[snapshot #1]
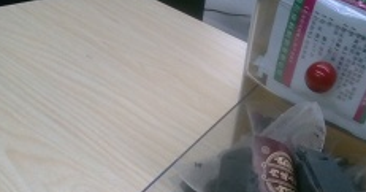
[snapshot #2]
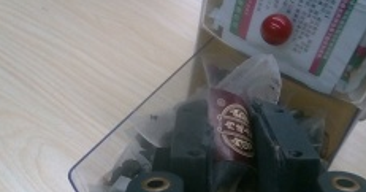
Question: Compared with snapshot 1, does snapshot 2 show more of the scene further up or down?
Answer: down

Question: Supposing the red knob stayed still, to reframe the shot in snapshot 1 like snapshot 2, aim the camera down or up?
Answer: down

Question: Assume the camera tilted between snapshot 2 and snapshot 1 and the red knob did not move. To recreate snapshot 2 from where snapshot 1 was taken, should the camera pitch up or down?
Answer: down

